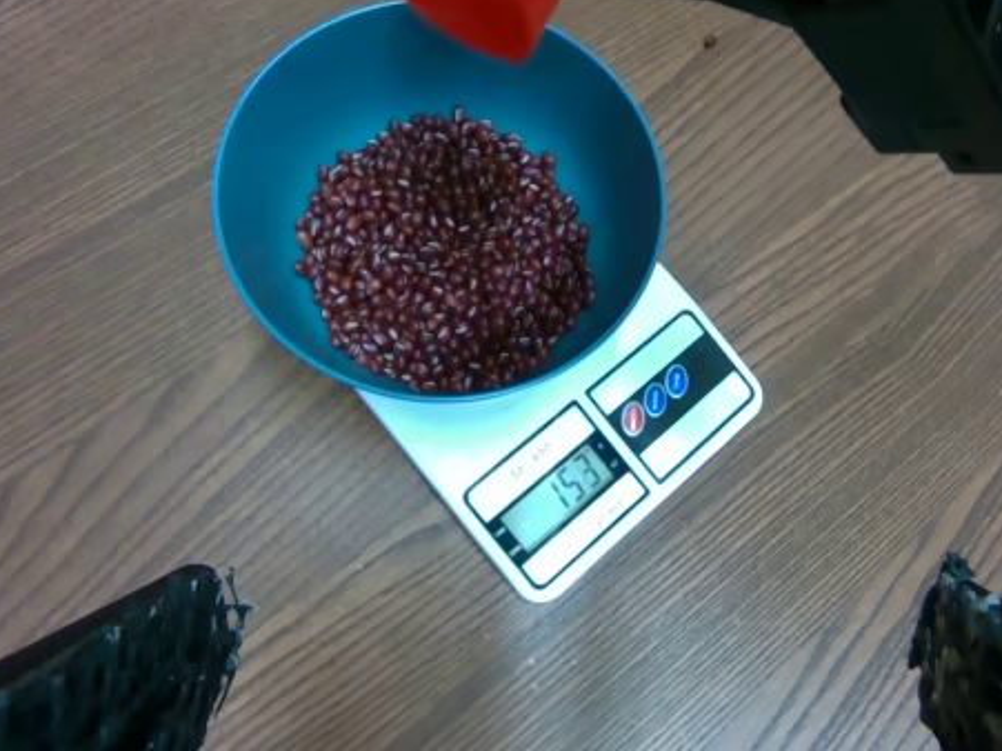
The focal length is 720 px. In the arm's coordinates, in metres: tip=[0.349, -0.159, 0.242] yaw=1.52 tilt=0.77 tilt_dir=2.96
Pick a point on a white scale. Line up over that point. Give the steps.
White scale: at (552, 463)
Spot straight below the gripper: (510, 591)
Error right in the picture ≈ 0.016 m
Error up in the picture ≈ 0.056 m
Picture right, in the arm's axes = (cos(yaw), sin(yaw)) = (cos(1.52), sin(1.52)) = (0.051, 0.999)
Picture up, in the arm's axes = (-sin(yaw), cos(yaw)) = (-0.999, 0.051)
Move = error right * picture right + error up * picture up = 0.016 * (0.051, 0.999) + 0.056 * (-0.999, 0.051) = (-0.055, 0.019) m
New position = tip + move = (0.349, -0.159) + (-0.055, 0.019) = (0.294, -0.140) m
Length of the move = sqrt((-0.055)^2 + 0.019^2) = 0.058 m
Already lined up (within 0.02 m)? 0.058 >= 0.02, so no
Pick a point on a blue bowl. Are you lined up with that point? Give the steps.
Blue bowl: at (374, 69)
Spot straight below the gripper: (510, 591)
Error right in the picture ≈ -0.071 m
Error up in the picture ≈ 0.214 m
Picture right, in the arm's axes = (cos(yaw), sin(yaw)) = (cos(1.52), sin(1.52)) = (0.051, 0.999)
Picture up, in the arm's axes = (-sin(yaw), cos(yaw)) = (-0.999, 0.051)
Move = error right * picture right + error up * picture up = -0.071 * (0.051, 0.999) + 0.214 * (-0.999, 0.051) = (-0.217, -0.060) m
New position = tip + move = (0.349, -0.159) + (-0.217, -0.060) = (0.132, -0.219) m
Length of the move = sqrt((-0.217)^2 + (-0.060)^2) = 0.225 m
Lined up (within 0.02 m)? 0.225 >= 0.02, so no
